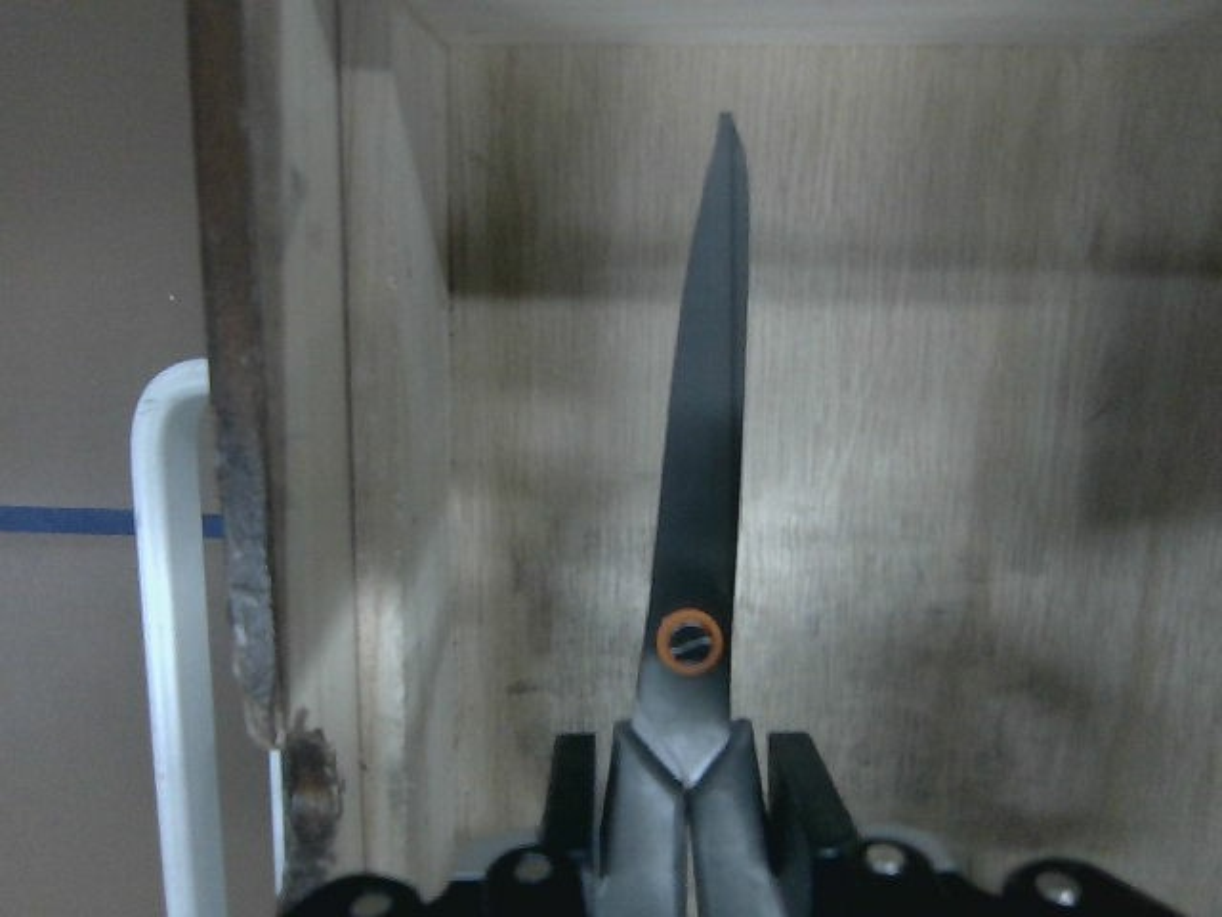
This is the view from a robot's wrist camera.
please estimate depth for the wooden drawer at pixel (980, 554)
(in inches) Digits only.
8
